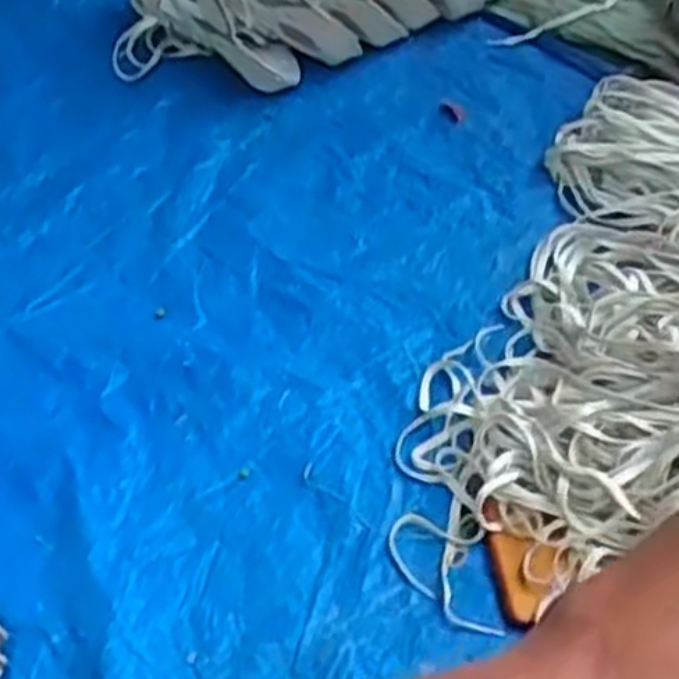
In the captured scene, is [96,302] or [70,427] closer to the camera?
[70,427]

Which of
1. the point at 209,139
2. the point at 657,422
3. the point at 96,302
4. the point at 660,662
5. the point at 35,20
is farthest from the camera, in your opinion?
the point at 35,20

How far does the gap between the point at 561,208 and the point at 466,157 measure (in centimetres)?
11.6

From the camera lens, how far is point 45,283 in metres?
1.032

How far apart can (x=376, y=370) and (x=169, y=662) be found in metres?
0.316

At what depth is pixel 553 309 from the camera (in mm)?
926

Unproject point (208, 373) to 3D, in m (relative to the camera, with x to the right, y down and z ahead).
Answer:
(-0.121, 0.031, 0.938)

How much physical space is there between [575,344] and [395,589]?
0.265 meters

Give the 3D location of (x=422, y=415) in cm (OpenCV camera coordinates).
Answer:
(7.1, 6.5, 88.9)

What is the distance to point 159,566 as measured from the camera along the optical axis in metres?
0.822

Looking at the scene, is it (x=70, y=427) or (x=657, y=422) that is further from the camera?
(x=70, y=427)

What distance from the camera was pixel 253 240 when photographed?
104.6cm

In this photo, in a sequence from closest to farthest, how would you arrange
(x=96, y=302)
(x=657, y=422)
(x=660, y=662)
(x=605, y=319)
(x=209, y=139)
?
(x=660, y=662) → (x=657, y=422) → (x=605, y=319) → (x=96, y=302) → (x=209, y=139)

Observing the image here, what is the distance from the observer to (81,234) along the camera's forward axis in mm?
1071

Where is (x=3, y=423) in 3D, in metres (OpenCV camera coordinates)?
(-0.304, 0.076, 0.916)

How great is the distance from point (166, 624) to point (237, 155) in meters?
0.533

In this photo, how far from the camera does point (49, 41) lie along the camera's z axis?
1.224m

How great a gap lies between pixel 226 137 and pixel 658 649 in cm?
92.4

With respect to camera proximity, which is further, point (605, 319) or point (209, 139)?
point (209, 139)

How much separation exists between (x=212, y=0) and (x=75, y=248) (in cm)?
32.1

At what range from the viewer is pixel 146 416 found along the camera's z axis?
918mm

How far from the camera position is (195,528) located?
0.846 meters

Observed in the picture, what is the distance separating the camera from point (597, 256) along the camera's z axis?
974 mm
